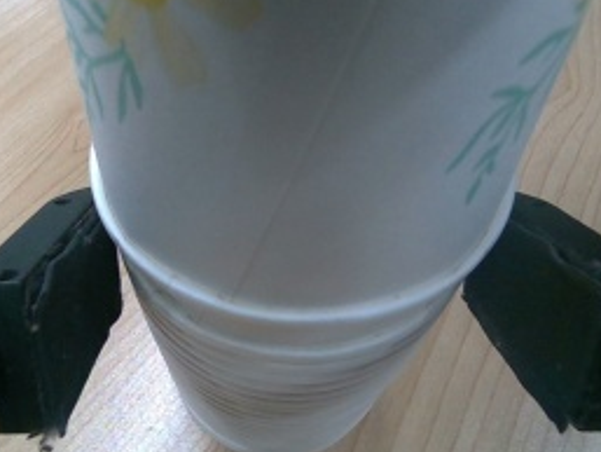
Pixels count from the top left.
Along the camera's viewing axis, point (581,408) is 8 cm out.
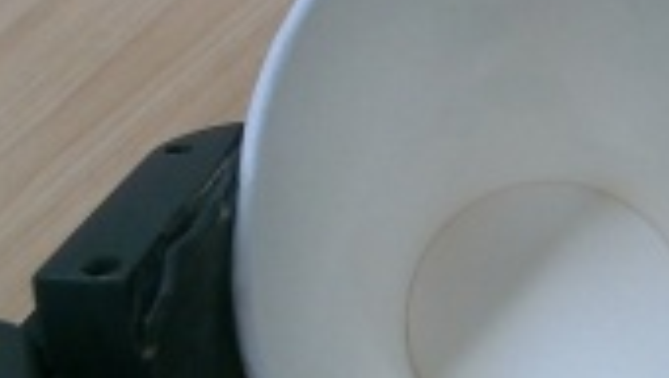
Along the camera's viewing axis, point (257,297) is 10 cm out.
